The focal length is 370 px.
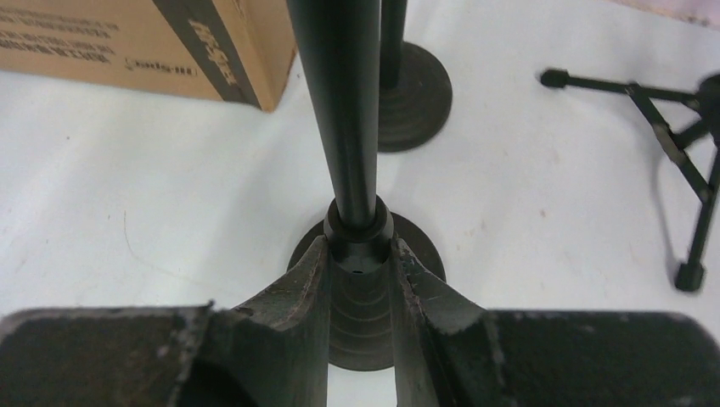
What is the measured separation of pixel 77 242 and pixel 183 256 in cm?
8.3

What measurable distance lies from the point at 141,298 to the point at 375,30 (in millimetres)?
266

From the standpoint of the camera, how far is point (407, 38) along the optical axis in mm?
341

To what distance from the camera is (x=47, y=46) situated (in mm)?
272

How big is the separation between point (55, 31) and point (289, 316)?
0.305m

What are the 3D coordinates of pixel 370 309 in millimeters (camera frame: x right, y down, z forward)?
(5, 68, 237)

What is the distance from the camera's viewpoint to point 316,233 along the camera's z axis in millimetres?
263

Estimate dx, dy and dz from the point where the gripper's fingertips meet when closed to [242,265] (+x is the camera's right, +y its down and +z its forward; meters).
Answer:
(-0.086, 0.027, 0.113)

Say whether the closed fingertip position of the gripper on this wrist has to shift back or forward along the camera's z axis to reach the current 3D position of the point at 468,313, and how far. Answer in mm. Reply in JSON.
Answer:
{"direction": "back", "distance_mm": 75}

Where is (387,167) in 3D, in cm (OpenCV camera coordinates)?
(2.0, -3.0, 29.1)

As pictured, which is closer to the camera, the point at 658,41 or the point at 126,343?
the point at 126,343

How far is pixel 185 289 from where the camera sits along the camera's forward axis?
25.6 centimetres

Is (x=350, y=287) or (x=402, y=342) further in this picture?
(x=350, y=287)

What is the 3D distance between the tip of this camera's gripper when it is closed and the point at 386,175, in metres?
0.146

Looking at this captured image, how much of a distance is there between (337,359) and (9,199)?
0.931 ft

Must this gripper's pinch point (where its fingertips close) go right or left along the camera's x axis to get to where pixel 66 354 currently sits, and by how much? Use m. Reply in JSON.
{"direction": "left", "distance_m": 0.026}

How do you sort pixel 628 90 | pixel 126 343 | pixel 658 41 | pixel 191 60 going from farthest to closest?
pixel 658 41
pixel 628 90
pixel 191 60
pixel 126 343

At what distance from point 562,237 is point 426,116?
0.451 feet

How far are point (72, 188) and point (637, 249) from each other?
0.433 metres

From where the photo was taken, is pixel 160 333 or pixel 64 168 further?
pixel 64 168

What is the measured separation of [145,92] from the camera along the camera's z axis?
0.319 metres

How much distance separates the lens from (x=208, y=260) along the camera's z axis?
26.4 cm

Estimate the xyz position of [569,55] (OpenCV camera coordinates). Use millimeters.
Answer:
(190, -138, 333)

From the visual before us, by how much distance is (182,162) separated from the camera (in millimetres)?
294

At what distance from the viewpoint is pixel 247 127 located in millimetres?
305

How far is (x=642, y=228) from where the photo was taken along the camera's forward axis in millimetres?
270

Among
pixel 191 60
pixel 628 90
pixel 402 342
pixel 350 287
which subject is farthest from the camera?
pixel 628 90
